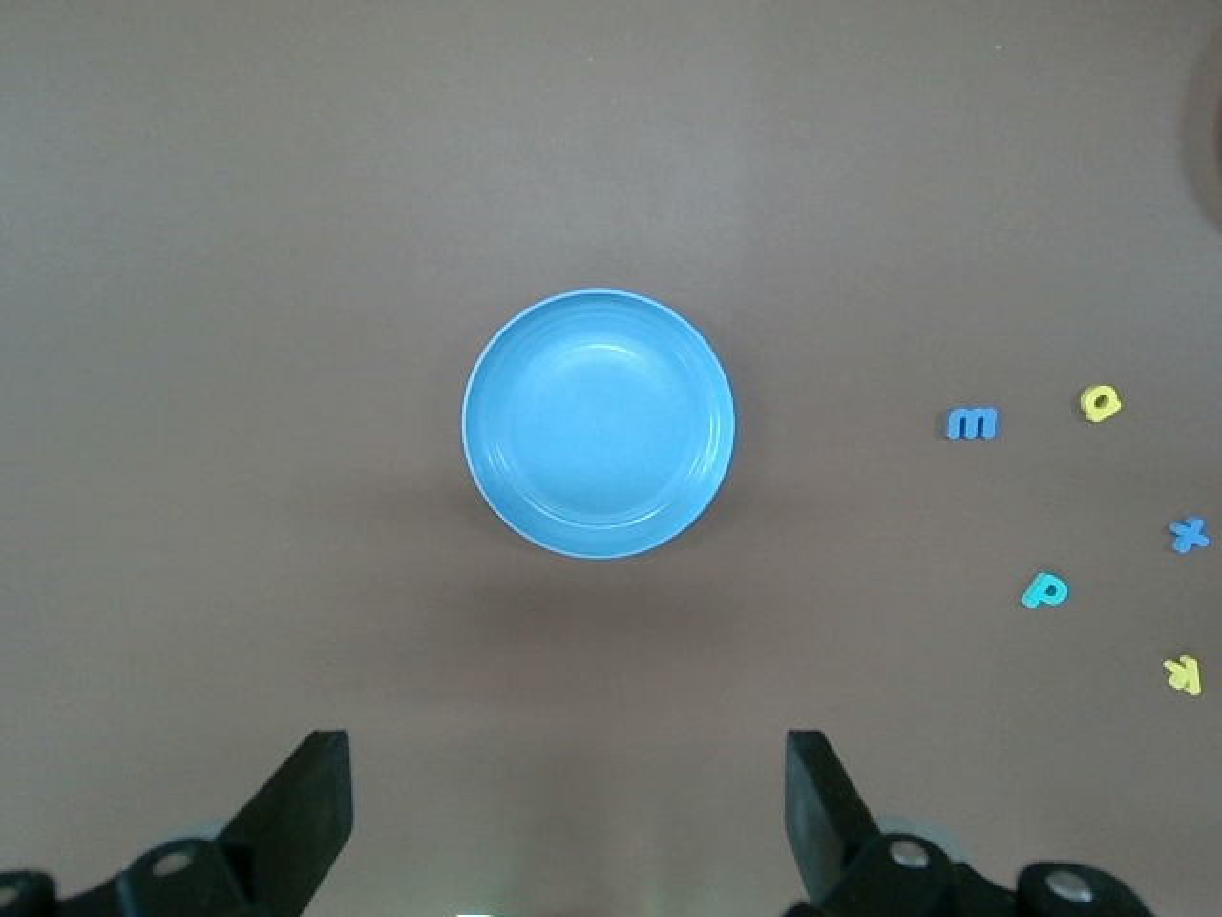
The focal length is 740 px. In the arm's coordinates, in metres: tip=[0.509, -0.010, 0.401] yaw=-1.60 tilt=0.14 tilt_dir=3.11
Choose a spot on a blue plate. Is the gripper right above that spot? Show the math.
Blue plate: pixel (600, 405)
Where the gripper would land: (602, 431)
Offset right in the picture ~ -0.002 m
Offset up in the picture ~ 0.019 m
Picture right, in the arm's axes = (cos(yaw), sin(yaw)) = (cos(-1.60), sin(-1.60)) = (-0.029, -1.000)
Picture up, in the arm's axes = (-sin(yaw), cos(yaw)) = (1.000, -0.029)
Move = offset right * picture right + offset up * picture up = -0.002 * (-0.029, -1.000) + 0.019 * (1.000, -0.029) = (0.019, 0.001) m
Target = tip + move = (0.509, -0.010) + (0.019, 0.001) = (0.528, -0.009) m
Distance to move = sqrt(0.019**2 + 0.001**2) = 0.019 m
Lined up (within 0.02 m)? 0.019 < 0.02, so yes
